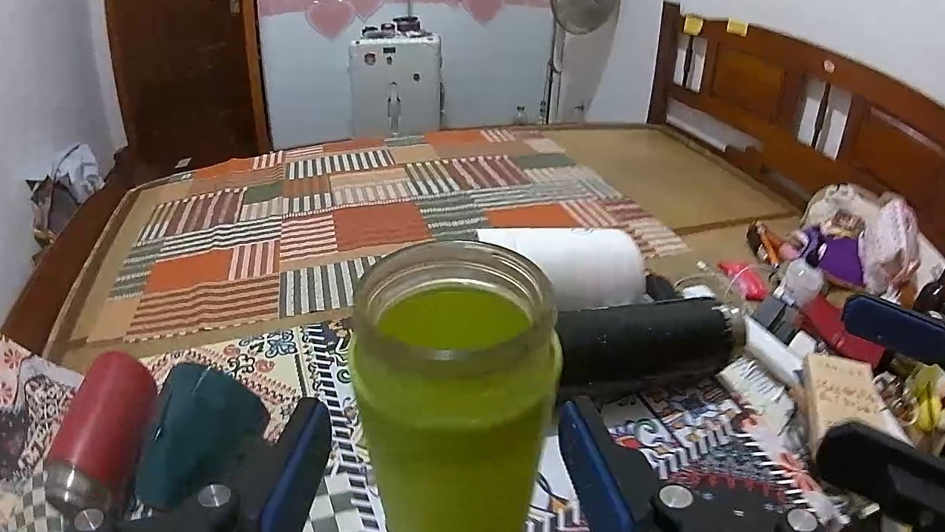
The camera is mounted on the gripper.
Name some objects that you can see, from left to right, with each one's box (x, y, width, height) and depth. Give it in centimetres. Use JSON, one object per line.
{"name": "red bottle", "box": [45, 351, 112, 165], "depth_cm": 20.3}
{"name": "white suitcase", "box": [348, 32, 94, 105], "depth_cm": 166.6}
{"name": "black cylinder", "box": [556, 298, 190, 100], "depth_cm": 28.1}

